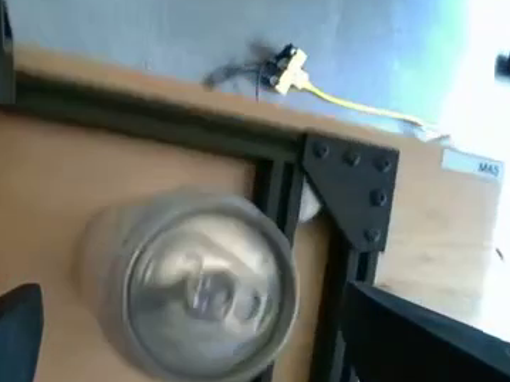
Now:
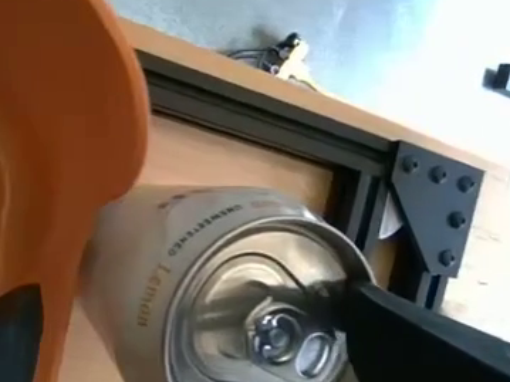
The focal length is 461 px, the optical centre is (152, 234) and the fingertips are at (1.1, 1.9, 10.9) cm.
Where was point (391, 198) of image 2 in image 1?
[307, 181]
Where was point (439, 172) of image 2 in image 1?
[351, 155]
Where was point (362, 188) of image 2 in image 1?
[276, 174]
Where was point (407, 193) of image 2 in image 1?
[321, 176]
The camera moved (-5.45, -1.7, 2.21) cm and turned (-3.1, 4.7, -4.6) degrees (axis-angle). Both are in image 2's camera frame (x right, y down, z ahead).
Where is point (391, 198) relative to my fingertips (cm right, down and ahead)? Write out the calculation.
Same point in image 1: (307, 181)
Lens distortion: small
With the camera's turn undone = (307, 181) rotated by (3.1, -4.7, 4.6) degrees = (272, 168)
Parallax in x = 272 - 391 = -119 px
Pixels from centre = 272 - 152 = 120 px
Depth = (focal length · move right - pixels from centre · move ahead) / parallax = (461 · (-5.45) - 120 · 2.21) / (-119) = (-2512.45 - 265.2) / (-119) = -2777.65 / (-119) = 23.3 cm
Right of the camera = (x - centre x) · depth / focal length = (391 - 152) · 23.3 / 461 = 12.1 cm
Down from the camera = (y - centre y) · depth / focal length = (198 - 234) · 23.3 / 461 = -1.8 cm
Offset = (right, down, depth) - fingertips = (12.1, -1.8, 23.3) - (1.1, 1.9, 10.9) = (11.0, -3.7, 12.4) cm
Would closing now pinch that exact spot? no
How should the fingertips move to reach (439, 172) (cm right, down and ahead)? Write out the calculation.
Same point in image 1: (351, 155)
Lens distortion: small
With the camera's turn undone = (351, 155) rotated by (3.1, -4.7, 4.6) degrees = (316, 146)
Parallax in x = 316 - 439 = -123 px
Pixels from centre = 316 - 152 = 164 px
Depth = (focal length · move right - pixels from centre · move ahead) / parallax = (461 · (-5.45) - 164 · 2.21) / (-123) = (-2512.45 - 362.44) / (-123) = -2874.89 / (-123) = 23.4 cm
Right of the camera ≈ 14.8 cm
Down from the camera ≈ -3.1 cm
Offset = (right, down, depth) - fingertips = (14.8, -3.1, 23.4) - (1.1, 1.9, 10.9) = (13.7, -5.0, 12.5) cm
Would closing now pinch that exact spot? no
